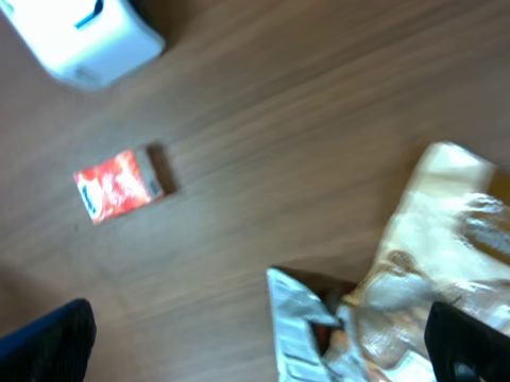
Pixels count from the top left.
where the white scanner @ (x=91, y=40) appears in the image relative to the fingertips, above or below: above
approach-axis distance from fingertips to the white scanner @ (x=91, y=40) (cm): 21
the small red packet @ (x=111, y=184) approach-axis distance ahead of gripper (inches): 8
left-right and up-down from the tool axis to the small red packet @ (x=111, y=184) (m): 0.14 to the left / 0.05 down
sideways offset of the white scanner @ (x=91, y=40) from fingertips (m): 0.13 to the left
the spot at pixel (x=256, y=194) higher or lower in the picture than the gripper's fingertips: higher
